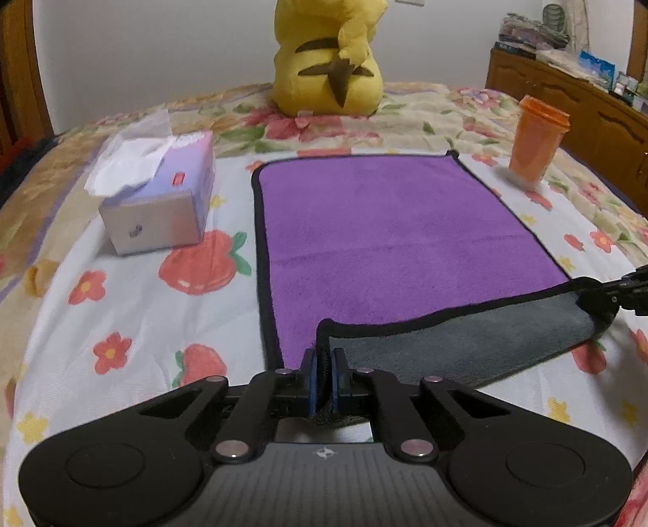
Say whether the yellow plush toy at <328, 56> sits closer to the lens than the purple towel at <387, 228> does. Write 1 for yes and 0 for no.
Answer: 0
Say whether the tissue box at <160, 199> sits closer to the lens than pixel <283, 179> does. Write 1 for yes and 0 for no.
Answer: 1
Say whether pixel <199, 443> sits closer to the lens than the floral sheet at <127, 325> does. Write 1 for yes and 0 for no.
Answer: 1
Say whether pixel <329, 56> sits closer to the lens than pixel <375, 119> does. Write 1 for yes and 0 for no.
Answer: 1
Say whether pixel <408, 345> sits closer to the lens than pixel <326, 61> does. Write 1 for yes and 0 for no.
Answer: 1
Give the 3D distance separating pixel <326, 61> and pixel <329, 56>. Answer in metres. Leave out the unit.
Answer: 0.013
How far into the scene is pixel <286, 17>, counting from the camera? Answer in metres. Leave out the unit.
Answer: 0.493
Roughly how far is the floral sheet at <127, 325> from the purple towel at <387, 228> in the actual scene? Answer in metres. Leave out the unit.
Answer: 0.235
